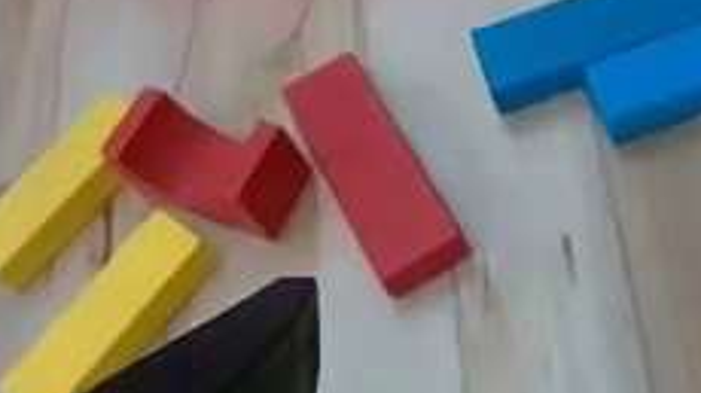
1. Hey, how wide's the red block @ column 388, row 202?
29 mm
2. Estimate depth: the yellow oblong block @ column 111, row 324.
313 mm
